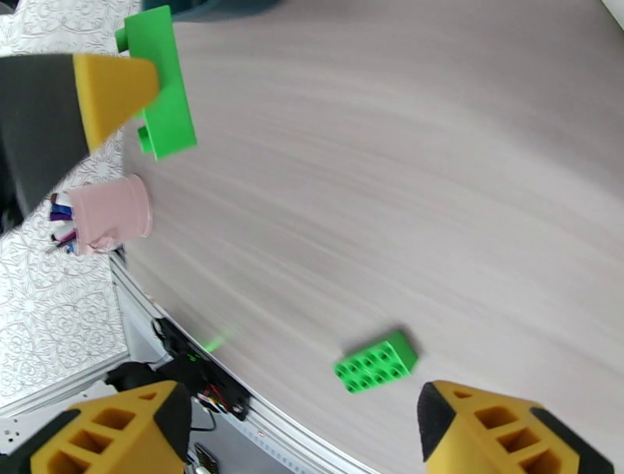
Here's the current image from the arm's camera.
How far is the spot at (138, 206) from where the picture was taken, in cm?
38.9 cm, roughly.
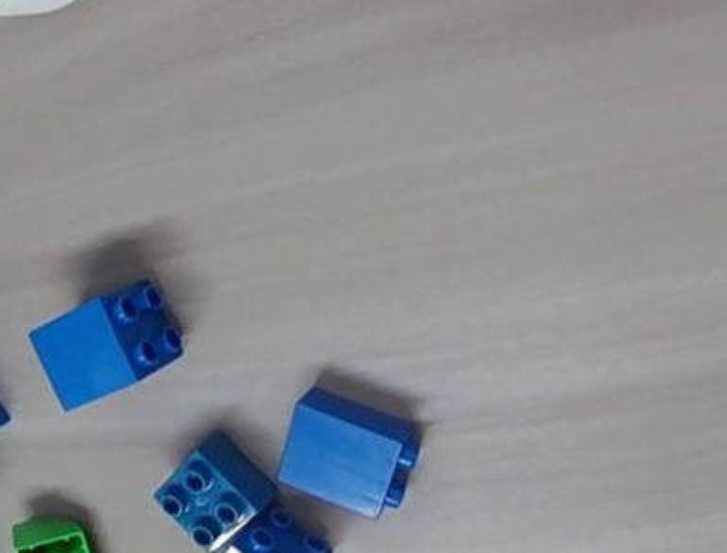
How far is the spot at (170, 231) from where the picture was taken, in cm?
27.6 cm, roughly.
